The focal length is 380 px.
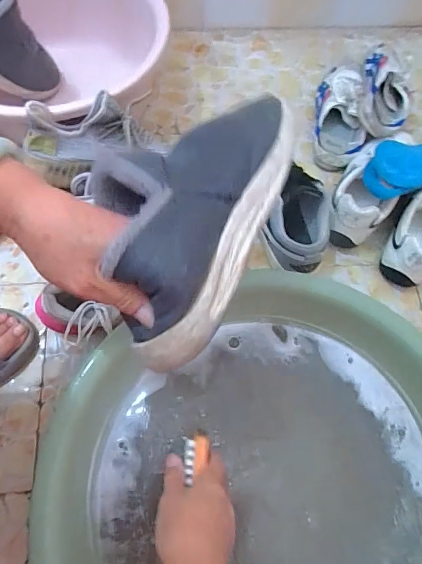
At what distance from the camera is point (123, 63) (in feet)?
2.57

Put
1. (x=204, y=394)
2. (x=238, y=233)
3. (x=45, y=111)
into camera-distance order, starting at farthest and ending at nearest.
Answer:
(x=45, y=111)
(x=204, y=394)
(x=238, y=233)

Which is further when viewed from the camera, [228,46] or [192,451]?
[228,46]

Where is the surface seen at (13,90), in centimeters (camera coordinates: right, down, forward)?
(-34.4, -33.4, 66.9)

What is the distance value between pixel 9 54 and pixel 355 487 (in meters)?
0.80

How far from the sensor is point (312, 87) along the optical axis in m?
0.79

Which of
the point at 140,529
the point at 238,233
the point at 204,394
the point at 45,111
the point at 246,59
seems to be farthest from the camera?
the point at 246,59

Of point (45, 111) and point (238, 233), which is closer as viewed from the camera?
point (238, 233)

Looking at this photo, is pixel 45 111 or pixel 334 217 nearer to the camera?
pixel 45 111

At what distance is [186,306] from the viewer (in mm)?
253

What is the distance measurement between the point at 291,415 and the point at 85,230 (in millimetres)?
338

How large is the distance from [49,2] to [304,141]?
53.7 cm

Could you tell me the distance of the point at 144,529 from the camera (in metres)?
0.41

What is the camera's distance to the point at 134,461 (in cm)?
43.4

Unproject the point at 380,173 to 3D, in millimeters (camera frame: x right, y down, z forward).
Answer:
(243, -156, 551)

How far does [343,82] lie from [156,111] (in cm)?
37.0

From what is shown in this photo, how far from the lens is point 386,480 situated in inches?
16.98

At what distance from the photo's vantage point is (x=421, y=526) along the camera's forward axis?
41.3 centimetres

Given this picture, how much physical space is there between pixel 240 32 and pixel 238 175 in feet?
2.27

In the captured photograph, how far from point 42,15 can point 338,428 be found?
0.87 m

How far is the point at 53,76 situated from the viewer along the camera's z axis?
711 mm

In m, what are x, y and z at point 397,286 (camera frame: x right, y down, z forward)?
(0.306, 0.008, 0.628)

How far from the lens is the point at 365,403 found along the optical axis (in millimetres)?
463
